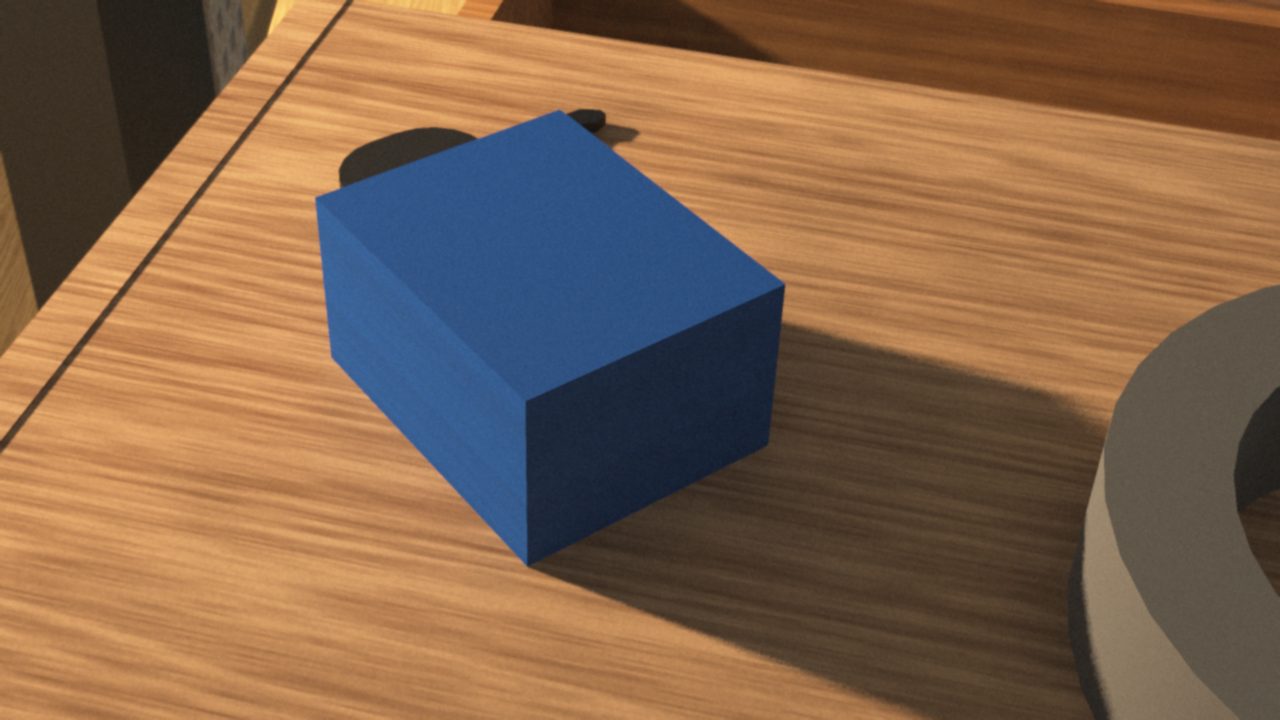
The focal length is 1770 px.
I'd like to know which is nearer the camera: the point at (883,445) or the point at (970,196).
The point at (883,445).
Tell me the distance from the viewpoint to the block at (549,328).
229 millimetres.
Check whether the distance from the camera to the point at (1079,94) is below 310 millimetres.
No.
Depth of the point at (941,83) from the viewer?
443 millimetres.
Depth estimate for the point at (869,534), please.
244 millimetres.
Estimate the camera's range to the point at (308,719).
216 millimetres.
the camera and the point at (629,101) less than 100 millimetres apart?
No.
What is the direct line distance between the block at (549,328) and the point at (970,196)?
108 millimetres.
